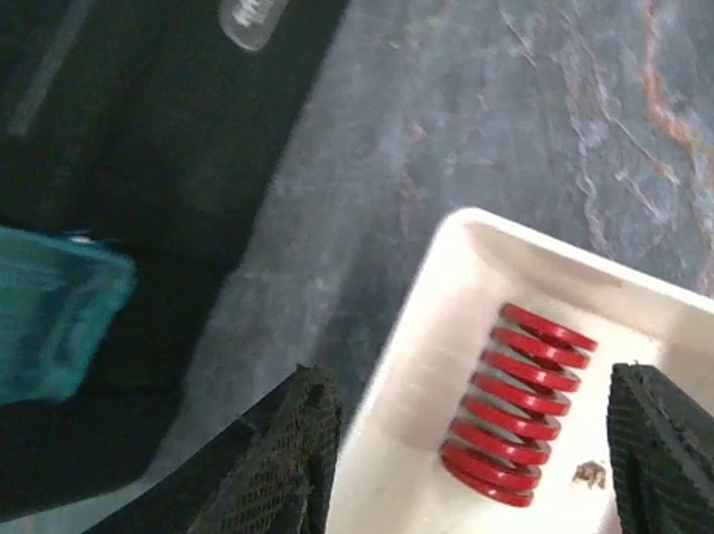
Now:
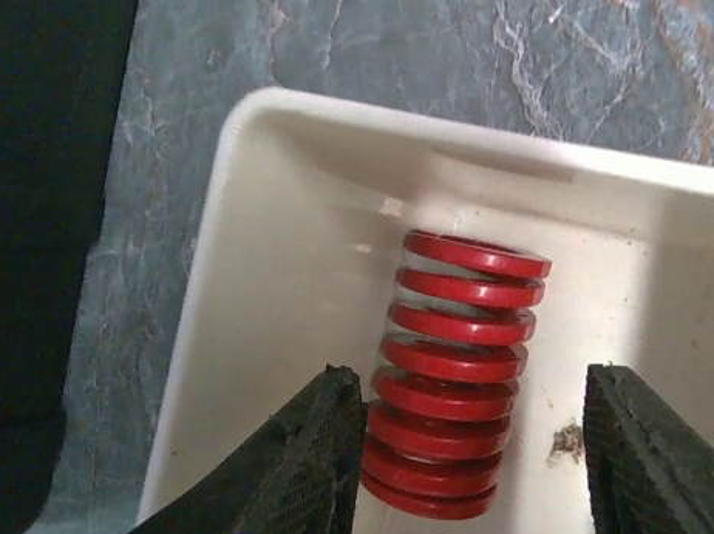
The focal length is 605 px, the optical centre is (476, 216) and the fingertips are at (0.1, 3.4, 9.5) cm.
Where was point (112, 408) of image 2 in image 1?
[223, 396]
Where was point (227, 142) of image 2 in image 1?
[441, 237]
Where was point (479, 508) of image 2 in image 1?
[527, 500]
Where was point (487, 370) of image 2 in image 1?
[545, 405]
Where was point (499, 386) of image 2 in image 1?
[553, 420]
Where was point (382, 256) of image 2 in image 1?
[484, 317]
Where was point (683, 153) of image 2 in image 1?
[695, 286]
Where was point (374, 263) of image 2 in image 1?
[475, 322]
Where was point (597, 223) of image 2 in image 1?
[631, 323]
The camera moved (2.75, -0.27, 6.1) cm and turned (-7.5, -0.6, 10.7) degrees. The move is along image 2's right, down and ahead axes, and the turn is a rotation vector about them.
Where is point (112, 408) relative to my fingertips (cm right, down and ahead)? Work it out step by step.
Same point in image 1: (223, 396)
Lens distortion: small
Without the rotation = (223, 396) rotated by (7.5, 0.6, -10.7) degrees = (268, 354)
Shift in x = 268 − 112 = 156 px
Pixels from centre = 268 − 476 = -208 px
Depth = (focal length × move right − pixels from centre × move ahead) / shift = (605 × 2.75 − (-208) × 6.1) / 156 = (1663.75 − (-1268.8)) / 156 = 2932.55 / 156 = 18.8 cm
Right of the camera ≈ -11.5 cm
Down from the camera ≈ 6.0 cm
From the fingertips = (right, down, depth) − fingertips = (-11.5, 6.0, 18.8) − (0.1, 3.4, 9.5) = (-11.6, 2.6, 9.3) cm
Is that point where the fingertips would close? no
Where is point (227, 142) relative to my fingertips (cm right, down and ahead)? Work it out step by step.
Same point in image 1: (441, 237)
Lens distortion: small
Without the rotation = (441, 237) rotated by (7.5, 0.6, -10.7) degrees = (444, 164)
Shift in x = 444 − 227 = 217 px
Pixels from centre = 444 − 476 = -32 px
Depth = (focal length × move right − pixels from centre × move ahead) / shift = (605 × 2.75 − (-32) × 6.1) / 217 = (1663.75 − (-195.2)) / 217 = 1858.95 / 217 = 8.6 cm
Right of the camera = (x − centre x) × depth / focal length = (227 − 476) × 8.6 / 605 = -3.5 cm
Down from the camera = (y − centre y) × depth / focal length = (142 − 216) × 8.6 / 605 = -1.1 cm
From the fingertips = (right, down, depth) − fingertips = (-3.5, -1.1, 8.6) − (0.1, 3.4, 9.5) = (-3.6, -4.5, -0.9) cm
Is that point where the fingertips would close? no
